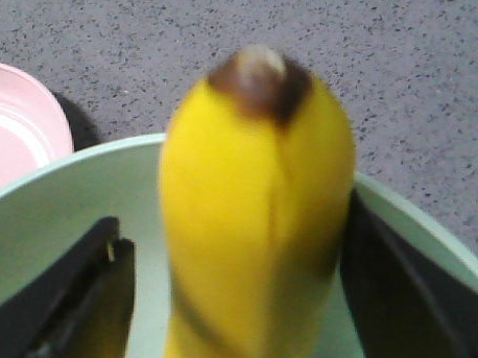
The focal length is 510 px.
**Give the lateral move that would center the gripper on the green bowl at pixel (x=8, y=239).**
Close to 7.4 cm to the left.

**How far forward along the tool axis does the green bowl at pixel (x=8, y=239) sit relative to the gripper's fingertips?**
About 4.6 cm along the axis.

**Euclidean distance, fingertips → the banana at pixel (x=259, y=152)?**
approx 3.9 cm

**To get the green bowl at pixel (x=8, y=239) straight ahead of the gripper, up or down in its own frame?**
Go down.

